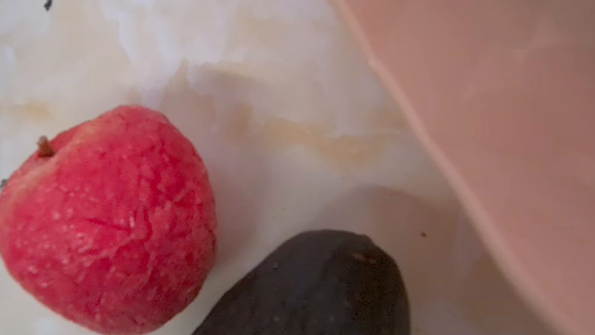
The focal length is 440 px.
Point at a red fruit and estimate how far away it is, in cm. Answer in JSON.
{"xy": [104, 233], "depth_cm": 9.4}
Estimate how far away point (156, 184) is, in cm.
9.8
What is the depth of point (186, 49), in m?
0.152
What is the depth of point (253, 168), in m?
0.141
